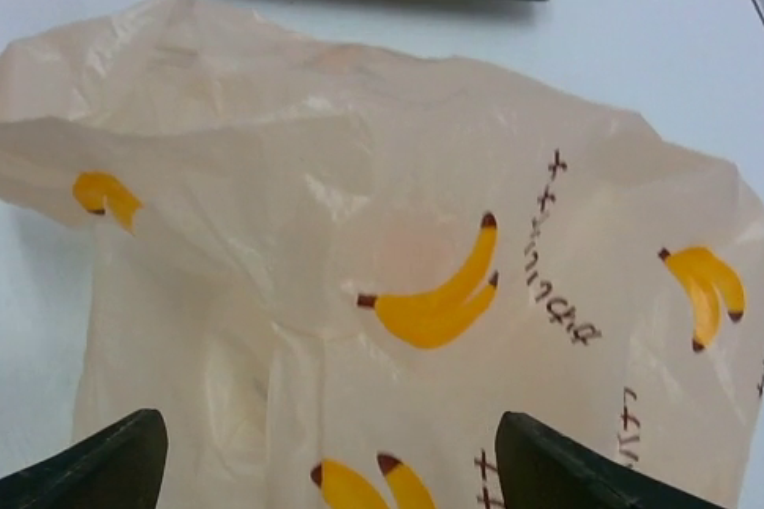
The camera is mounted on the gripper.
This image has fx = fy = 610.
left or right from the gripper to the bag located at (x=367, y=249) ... Right
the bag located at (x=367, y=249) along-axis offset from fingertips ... 7.1 centimetres
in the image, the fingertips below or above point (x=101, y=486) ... Above
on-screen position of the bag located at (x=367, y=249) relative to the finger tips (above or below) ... Above
